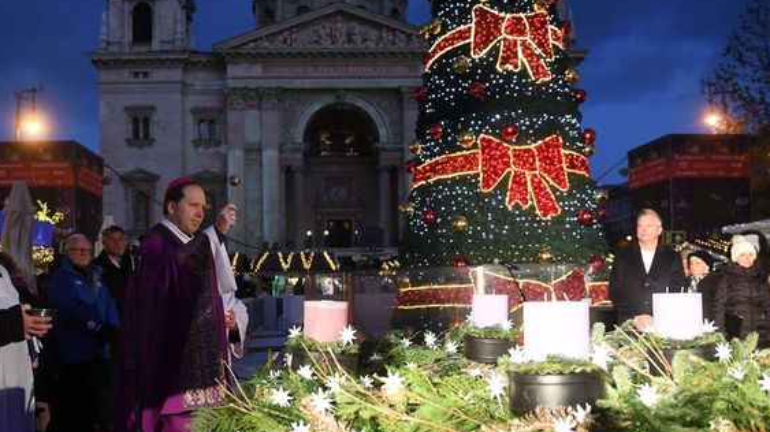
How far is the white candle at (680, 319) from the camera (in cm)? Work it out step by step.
Edges: (652, 316), (703, 316)
Physical size ≈ 14.5 cm
Size in pixels = 703 − 652 = 51 px
Focal length ≈ 840 px
Depth = focal length × physical size ÷ size in pixels = 840 × 14.5 ÷ 51 = 238.8 cm
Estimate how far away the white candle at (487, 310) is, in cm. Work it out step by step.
Edges: (470, 310), (509, 310)
Physical size ≈ 14.1 cm
Size in pixels = 509 − 470 = 39 px
Depth = focal length × physical size ÷ size in pixels = 840 × 14.1 ÷ 39 = 303.7 cm
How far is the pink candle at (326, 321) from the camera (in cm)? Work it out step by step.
Edges: (303, 321), (348, 321)
Physical size ≈ 15.1 cm
Size in pixels = 348 − 303 = 45 px
Depth = focal length × physical size ÷ size in pixels = 840 × 15.1 ÷ 45 = 281.9 cm
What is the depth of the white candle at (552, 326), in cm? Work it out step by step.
Edges: (522, 329), (590, 329)
Physical size ≈ 14.9 cm
Size in pixels = 590 − 522 = 68 px
Depth = focal length × physical size ÷ size in pixels = 840 × 14.9 ÷ 68 = 184.1 cm
